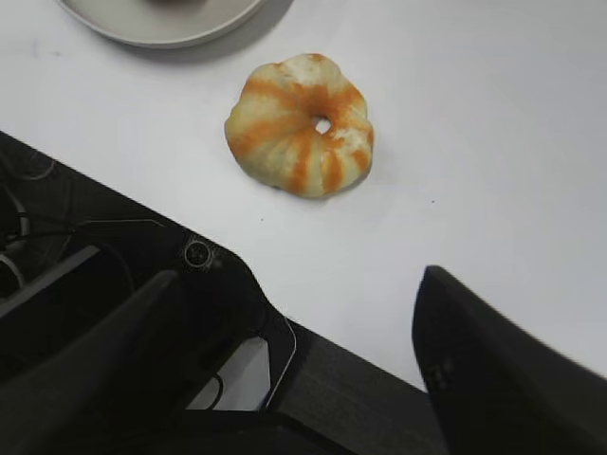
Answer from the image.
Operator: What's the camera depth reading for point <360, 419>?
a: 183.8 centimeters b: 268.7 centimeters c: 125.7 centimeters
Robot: c
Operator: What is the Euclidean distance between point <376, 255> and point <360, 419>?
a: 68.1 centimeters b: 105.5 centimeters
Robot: b
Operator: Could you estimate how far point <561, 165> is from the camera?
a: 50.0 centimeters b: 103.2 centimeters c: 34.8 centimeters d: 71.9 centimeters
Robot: c
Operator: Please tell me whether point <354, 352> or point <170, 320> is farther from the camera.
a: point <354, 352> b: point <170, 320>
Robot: a
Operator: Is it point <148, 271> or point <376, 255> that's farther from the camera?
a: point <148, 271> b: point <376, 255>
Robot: a
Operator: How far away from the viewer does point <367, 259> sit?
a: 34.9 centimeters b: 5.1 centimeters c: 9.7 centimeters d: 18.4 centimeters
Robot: a
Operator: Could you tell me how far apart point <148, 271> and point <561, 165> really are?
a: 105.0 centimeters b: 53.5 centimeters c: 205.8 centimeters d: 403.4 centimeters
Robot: a
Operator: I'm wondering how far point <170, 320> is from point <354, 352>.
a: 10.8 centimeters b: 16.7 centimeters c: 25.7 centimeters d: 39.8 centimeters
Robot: c
